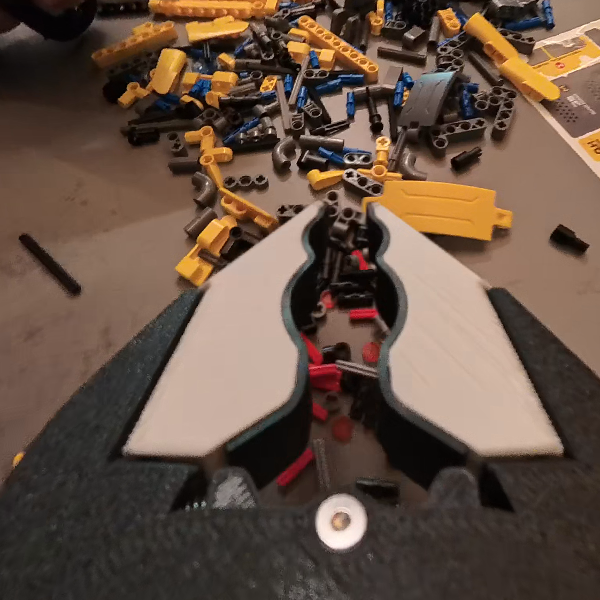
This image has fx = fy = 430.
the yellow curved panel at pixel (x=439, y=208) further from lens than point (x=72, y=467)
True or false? True.
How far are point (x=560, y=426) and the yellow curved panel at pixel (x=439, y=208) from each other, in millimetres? ~138 mm
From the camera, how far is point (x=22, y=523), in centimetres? Point (x=22, y=523) sits about 6.4 cm away.
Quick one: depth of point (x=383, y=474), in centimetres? About 16.8 cm.
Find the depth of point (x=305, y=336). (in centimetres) 18.7 cm, roughly.
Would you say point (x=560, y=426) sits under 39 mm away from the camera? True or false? False.
